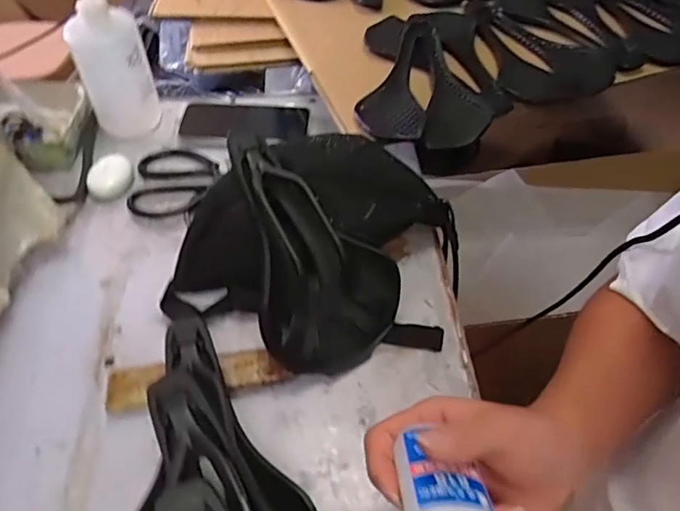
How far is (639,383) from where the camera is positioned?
420mm

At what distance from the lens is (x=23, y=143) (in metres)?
0.643

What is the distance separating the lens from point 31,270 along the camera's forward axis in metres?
0.570

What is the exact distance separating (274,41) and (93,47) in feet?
0.807

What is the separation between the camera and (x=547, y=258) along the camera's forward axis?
44.42 inches

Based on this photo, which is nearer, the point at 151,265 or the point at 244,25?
the point at 151,265

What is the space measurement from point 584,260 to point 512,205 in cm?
19.7

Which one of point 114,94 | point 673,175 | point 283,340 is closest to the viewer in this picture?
point 283,340

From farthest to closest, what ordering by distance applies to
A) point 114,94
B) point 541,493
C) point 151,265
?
point 114,94 → point 151,265 → point 541,493

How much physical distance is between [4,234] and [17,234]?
14 millimetres

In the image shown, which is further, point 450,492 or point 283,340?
point 283,340

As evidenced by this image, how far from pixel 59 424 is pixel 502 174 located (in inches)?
31.51

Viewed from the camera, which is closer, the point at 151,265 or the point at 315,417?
the point at 315,417

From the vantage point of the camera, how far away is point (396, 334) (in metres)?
0.520

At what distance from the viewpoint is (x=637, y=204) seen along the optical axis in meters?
1.115

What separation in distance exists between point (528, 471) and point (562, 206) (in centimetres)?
86.6

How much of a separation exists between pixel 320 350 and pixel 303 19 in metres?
0.479

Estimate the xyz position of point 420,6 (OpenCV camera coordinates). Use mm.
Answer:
(109, -338, 760)

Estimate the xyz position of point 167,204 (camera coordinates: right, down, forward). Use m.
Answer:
(-0.191, -0.057, 0.622)

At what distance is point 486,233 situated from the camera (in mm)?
1096

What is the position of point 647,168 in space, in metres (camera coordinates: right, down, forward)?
(0.581, -0.165, 1.062)

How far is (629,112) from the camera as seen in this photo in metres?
1.032

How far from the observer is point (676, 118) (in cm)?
105.5
